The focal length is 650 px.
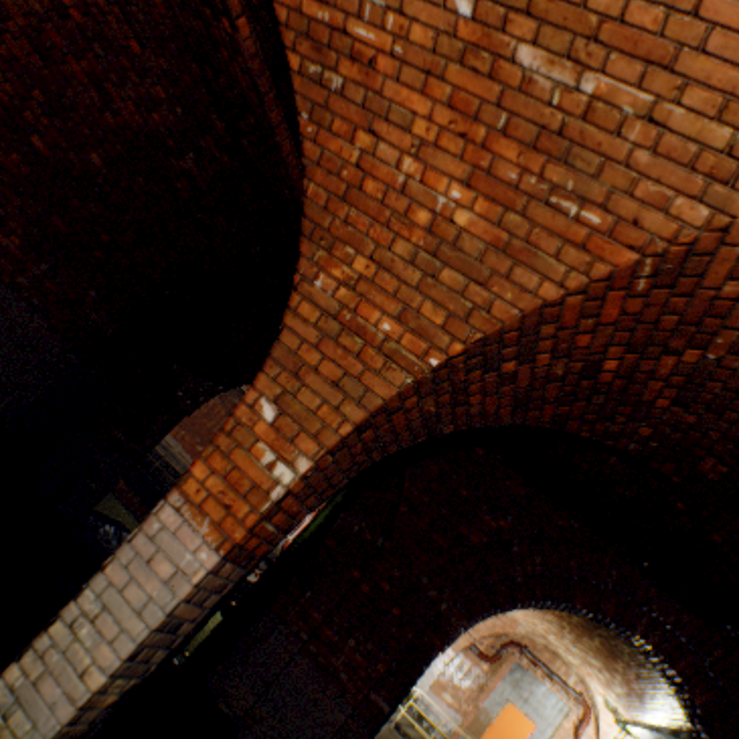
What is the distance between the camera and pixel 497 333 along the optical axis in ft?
10.2

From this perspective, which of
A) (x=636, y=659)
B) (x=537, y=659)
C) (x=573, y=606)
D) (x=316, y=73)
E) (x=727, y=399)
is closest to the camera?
(x=316, y=73)

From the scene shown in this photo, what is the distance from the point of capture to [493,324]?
3.07 m

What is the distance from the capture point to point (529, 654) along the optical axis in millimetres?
20436

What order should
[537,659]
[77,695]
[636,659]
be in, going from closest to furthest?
[77,695] < [636,659] < [537,659]

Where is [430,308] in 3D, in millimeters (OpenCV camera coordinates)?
(303, -302, 3224)

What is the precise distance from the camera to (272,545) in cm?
363

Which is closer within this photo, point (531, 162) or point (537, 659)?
point (531, 162)

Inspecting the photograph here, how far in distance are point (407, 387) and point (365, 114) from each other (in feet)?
4.61

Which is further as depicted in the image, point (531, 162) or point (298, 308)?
point (298, 308)

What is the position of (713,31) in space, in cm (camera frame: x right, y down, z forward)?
(116, -114, 219)

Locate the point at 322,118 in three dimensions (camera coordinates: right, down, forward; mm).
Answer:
(-247, -1338, 3442)

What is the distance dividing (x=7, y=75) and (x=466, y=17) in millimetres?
4746

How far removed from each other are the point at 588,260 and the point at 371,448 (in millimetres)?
1577

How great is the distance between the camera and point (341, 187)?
136 inches

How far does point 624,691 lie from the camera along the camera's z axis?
14990 millimetres

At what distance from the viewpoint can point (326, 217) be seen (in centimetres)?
351

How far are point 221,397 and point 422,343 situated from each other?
24067 mm

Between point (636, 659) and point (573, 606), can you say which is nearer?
point (573, 606)

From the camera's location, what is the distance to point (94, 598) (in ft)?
10.6

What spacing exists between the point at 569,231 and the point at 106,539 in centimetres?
1000

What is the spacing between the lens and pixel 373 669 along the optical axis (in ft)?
23.8

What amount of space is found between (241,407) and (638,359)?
2.14 meters
